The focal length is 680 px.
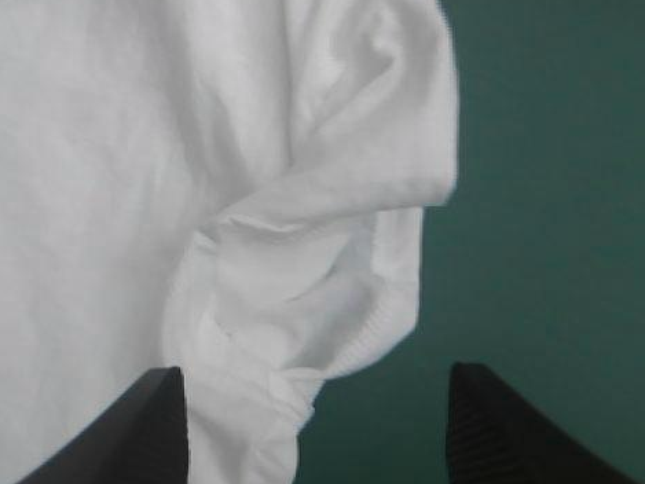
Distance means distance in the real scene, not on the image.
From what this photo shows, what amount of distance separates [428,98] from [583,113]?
0.068 m

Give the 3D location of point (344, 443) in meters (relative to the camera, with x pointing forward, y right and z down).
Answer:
(0.267, 0.009, 0.079)

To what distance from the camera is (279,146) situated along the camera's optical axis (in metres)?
0.245

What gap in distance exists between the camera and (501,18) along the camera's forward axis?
24.8 centimetres

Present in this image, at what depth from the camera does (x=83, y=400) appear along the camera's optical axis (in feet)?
0.824

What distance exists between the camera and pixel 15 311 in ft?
0.803

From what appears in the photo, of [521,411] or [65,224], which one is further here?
[65,224]

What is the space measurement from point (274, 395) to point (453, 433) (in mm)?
138

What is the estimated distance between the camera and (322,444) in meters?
0.266

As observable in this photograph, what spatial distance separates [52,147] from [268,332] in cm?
10.1

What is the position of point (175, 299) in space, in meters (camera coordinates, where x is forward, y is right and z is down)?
(0.249, -0.054, 0.021)

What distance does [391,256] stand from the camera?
0.250 m

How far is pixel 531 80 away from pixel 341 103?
0.236 ft

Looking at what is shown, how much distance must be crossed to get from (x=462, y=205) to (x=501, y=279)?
33 mm

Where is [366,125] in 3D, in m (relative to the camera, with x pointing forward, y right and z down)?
(0.232, 0.015, -0.040)

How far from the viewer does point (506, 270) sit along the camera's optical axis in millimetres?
264

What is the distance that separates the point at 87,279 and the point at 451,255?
13.6 cm

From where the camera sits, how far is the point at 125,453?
0.089 m

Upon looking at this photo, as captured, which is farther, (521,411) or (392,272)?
(392,272)

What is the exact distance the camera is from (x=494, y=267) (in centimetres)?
26.3
